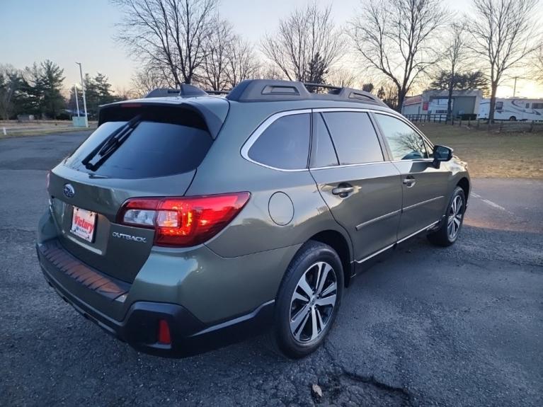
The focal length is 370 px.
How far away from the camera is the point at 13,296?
3330 mm

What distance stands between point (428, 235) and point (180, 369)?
359 centimetres

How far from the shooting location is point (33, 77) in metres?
62.2

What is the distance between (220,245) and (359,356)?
140 centimetres

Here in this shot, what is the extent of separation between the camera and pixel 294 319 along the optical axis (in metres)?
2.42

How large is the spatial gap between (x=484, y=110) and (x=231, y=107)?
66.8 metres

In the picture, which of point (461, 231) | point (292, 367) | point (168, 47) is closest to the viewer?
point (292, 367)

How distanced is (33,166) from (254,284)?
41.4 ft

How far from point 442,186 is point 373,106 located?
1495 millimetres

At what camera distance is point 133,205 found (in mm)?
1870

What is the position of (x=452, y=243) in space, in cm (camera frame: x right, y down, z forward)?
(240, 54, 484)

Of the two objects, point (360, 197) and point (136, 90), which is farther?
point (136, 90)

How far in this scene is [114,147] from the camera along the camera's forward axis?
2354mm

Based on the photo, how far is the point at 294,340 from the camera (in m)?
2.39

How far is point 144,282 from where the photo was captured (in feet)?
6.00

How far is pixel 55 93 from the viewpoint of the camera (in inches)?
2463

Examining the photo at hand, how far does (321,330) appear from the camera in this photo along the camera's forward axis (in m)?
2.64

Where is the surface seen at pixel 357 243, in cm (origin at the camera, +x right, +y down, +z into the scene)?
(68, 31, 288)

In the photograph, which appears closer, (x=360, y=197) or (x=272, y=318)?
(x=272, y=318)

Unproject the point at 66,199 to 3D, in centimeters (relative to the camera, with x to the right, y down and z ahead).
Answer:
(-130, -3, 231)

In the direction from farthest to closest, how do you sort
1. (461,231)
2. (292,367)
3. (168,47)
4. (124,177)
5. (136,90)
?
(136,90) → (168,47) → (461,231) → (292,367) → (124,177)

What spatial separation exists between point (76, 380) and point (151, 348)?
79 cm

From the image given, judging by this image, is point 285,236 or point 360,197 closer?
point 285,236
